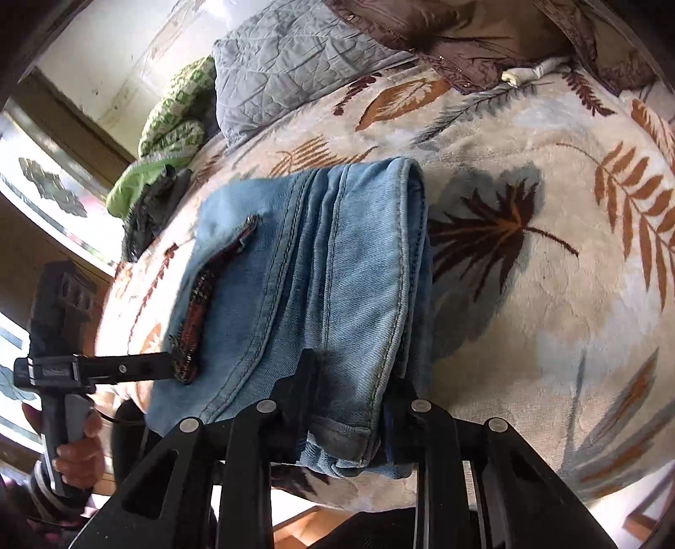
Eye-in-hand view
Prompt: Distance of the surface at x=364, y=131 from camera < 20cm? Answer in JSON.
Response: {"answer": false}

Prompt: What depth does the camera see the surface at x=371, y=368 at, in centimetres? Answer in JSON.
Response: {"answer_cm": 9.8}

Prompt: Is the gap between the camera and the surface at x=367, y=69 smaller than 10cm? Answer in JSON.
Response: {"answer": false}

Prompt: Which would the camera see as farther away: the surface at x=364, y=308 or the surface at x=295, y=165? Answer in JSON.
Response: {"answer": "surface at x=295, y=165"}

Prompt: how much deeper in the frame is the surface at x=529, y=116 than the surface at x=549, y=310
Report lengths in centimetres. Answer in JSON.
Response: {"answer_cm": 5.9}

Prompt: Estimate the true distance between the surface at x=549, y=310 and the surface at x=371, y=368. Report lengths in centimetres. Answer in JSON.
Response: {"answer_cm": 10.1}

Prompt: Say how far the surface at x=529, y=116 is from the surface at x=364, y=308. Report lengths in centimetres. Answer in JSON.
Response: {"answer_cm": 26.0}

